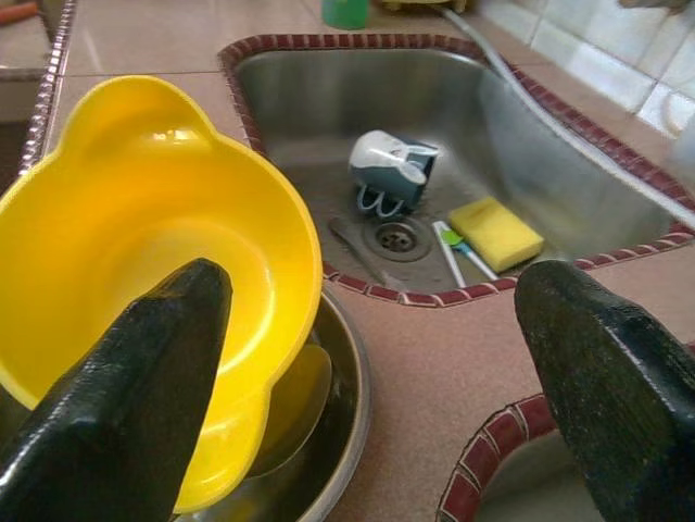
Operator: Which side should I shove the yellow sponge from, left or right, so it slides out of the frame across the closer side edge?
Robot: Left.
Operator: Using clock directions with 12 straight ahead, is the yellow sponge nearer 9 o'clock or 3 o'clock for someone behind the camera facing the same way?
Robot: 3 o'clock.
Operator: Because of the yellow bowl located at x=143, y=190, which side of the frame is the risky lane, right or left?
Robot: Left.
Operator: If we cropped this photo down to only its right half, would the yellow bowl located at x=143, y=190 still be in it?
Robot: No.
